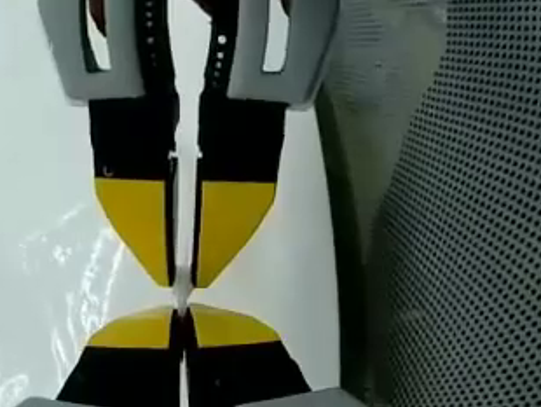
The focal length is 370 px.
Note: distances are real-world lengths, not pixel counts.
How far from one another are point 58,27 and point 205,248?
0.082m

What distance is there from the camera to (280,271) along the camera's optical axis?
0.205m

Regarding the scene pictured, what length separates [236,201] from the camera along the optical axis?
0.368 ft

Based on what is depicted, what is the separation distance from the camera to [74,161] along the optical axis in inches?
10.14

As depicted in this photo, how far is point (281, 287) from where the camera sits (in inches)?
7.90

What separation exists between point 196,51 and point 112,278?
0.194m

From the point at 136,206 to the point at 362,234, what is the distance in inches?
5.74

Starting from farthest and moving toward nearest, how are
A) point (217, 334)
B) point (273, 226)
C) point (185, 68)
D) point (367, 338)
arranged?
point (185, 68), point (273, 226), point (367, 338), point (217, 334)

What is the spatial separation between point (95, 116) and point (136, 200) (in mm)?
29

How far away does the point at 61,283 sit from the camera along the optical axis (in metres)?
0.216

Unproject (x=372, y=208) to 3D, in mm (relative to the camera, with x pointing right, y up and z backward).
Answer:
(62, -5, -220)

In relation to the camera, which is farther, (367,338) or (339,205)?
(339,205)

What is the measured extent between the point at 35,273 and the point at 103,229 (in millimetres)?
63

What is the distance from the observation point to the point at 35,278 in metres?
0.220

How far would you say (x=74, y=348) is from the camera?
0.197 metres

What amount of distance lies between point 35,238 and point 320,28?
9.66 inches

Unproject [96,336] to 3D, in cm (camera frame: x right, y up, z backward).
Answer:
(-4.3, -3.7, -8.6)

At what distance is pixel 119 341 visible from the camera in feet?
0.280

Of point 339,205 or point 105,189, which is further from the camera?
point 339,205

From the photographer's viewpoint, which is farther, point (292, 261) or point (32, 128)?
point (32, 128)

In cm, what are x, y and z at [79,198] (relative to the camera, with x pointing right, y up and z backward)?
(-13.6, 0.1, -24.3)

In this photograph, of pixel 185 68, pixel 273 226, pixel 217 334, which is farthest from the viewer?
pixel 185 68

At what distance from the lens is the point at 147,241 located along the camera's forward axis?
0.386 feet
